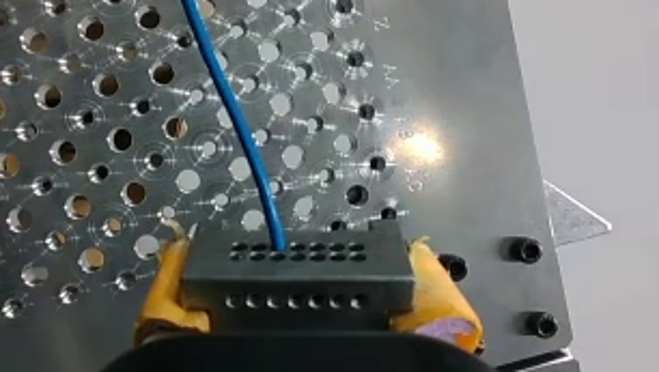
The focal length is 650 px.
I need to know which is nearer the camera, the grey connector block at [298, 276] or point [625, 332]. -> The grey connector block at [298, 276]
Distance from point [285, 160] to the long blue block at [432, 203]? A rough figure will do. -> I can't find the long blue block in this picture.
I need to know: is point [46, 102] over 10 cm from the camera? -> Yes
what is distance of point [576, 231] to the camera
A rough figure will do. -> 28 cm
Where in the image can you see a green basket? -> I can't find the green basket in this picture.
